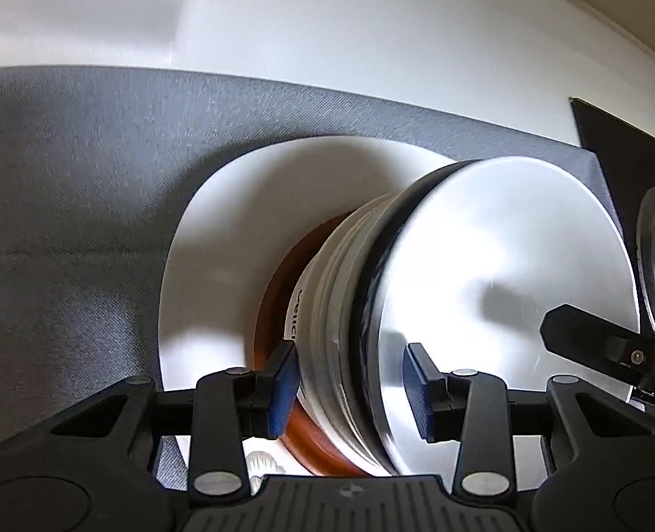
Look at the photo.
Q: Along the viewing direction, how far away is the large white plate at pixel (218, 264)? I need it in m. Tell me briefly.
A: Estimated at 0.196 meters.
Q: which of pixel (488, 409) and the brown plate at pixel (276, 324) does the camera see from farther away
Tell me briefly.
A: the brown plate at pixel (276, 324)
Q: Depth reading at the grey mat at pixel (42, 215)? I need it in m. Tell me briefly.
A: Somewhere near 0.190 meters.
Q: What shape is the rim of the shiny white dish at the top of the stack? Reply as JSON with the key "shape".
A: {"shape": "round"}
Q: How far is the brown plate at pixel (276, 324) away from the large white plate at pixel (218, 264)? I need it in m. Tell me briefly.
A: Somewhere around 0.038 meters.
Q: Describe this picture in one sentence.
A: A black gripper with two fingers reaches toward a leaning stack of white, black and brown dishes that sits on a grey cloth.
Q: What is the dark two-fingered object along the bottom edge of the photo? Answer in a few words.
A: A robot-style gripper
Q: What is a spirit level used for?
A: It is used to check whether a surface is level or upright.
